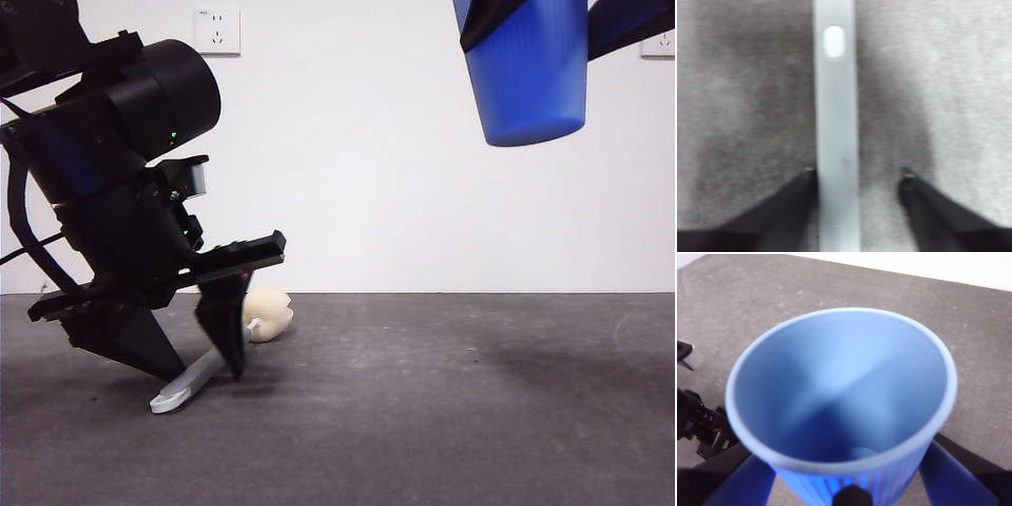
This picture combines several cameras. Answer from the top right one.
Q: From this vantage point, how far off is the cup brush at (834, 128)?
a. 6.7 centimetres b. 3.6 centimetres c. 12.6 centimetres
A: c.
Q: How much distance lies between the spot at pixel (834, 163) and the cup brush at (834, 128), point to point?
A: 1.6 centimetres
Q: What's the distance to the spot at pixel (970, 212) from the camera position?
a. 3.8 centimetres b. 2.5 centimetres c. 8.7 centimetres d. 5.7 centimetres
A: c.
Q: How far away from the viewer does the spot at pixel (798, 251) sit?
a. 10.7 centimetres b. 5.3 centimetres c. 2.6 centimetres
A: a.
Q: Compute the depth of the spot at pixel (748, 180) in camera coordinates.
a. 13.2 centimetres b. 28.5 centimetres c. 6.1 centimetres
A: a.
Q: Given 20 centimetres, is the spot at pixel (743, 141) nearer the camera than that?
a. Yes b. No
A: a.
